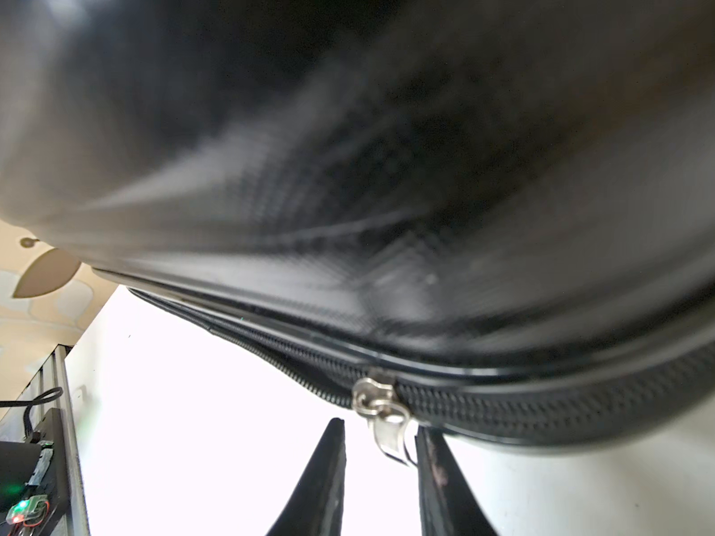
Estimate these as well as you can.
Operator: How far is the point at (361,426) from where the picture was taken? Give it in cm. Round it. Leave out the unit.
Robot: 18
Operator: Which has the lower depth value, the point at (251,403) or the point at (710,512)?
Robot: point at (710,512)
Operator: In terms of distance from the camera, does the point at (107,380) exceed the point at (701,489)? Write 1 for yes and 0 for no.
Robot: 1
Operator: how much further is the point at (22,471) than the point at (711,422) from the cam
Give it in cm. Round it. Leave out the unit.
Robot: 25
